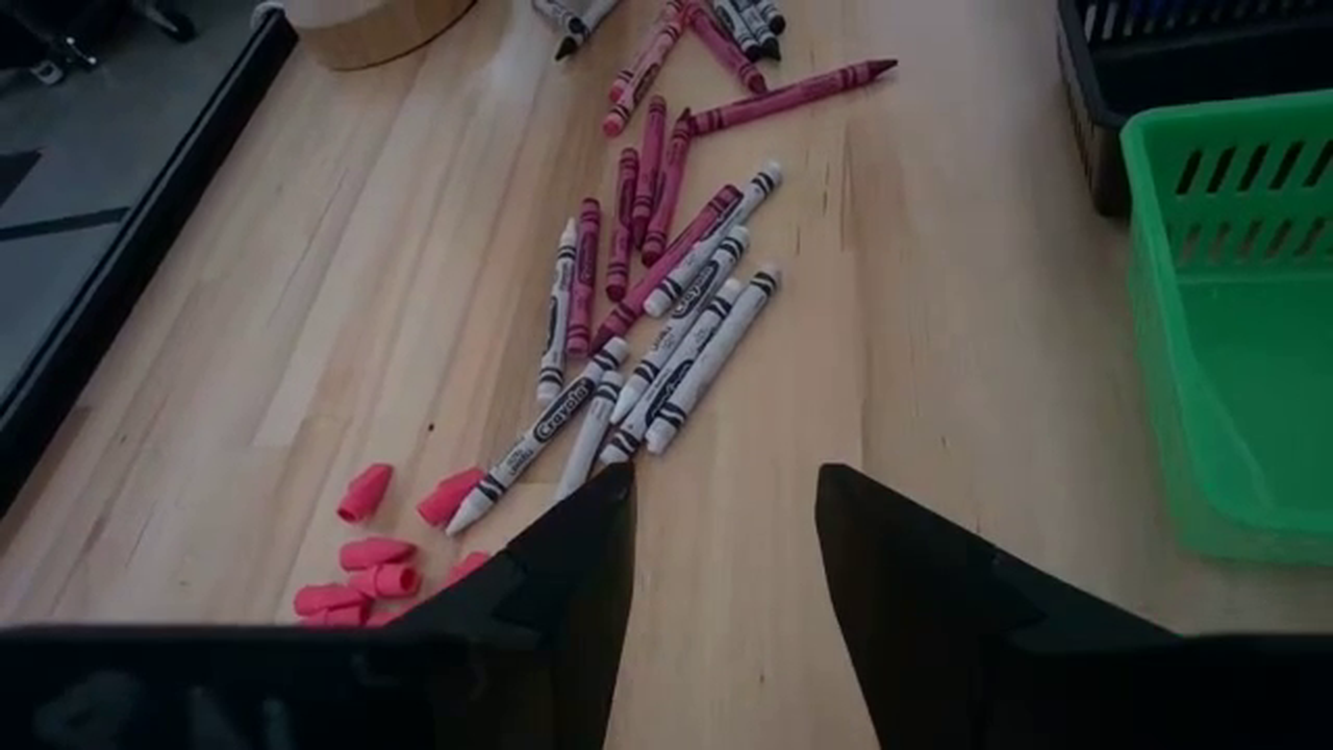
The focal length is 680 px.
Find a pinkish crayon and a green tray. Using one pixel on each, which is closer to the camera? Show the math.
Pinkish crayon: pixel (854, 76), depth ~ 29.3 cm
Green tray: pixel (1229, 167), depth ~ 17.9 cm
Comparison: 17.9 < 29.3
Closer to the camera: green tray
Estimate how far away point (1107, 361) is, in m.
0.202
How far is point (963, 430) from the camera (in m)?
0.204
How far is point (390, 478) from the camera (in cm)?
25.5
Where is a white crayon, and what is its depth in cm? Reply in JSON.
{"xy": [692, 386], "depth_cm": 23.2}
